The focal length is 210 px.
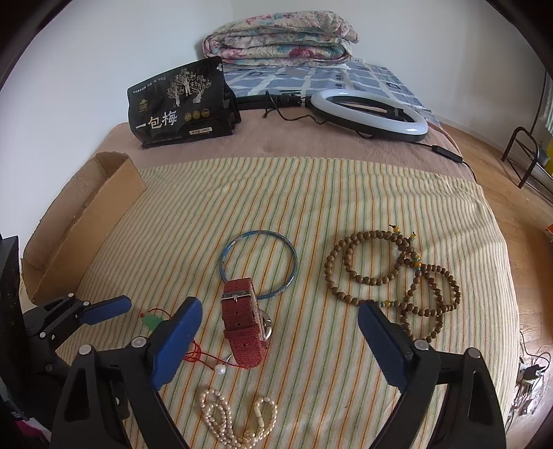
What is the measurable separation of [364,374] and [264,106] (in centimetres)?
49.0

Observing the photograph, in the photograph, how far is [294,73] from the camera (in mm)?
673

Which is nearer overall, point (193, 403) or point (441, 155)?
point (193, 403)

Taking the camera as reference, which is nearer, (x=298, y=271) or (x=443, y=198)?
(x=298, y=271)

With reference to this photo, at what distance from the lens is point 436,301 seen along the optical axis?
15.3 centimetres

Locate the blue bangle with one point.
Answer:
(259,266)

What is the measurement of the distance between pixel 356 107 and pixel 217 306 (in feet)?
1.464

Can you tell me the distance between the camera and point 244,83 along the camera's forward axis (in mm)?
613

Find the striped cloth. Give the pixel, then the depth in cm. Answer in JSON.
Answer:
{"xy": [311, 193], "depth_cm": 23.5}

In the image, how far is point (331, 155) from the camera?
11.23 inches

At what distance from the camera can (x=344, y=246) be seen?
19.3cm

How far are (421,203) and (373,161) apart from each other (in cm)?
9.7

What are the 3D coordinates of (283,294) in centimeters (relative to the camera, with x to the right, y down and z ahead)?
(0.4, 4.7, 17.6)

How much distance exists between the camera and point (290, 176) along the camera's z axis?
25.6 cm

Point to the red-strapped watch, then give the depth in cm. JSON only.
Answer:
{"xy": [244, 321], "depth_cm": 11.7}

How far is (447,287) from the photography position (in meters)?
0.158

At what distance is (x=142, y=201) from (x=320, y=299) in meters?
0.276

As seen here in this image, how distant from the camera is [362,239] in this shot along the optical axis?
19.3 centimetres

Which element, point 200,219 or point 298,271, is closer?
point 298,271

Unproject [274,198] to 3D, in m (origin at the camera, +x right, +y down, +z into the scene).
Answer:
(-0.004, -0.046, 0.236)
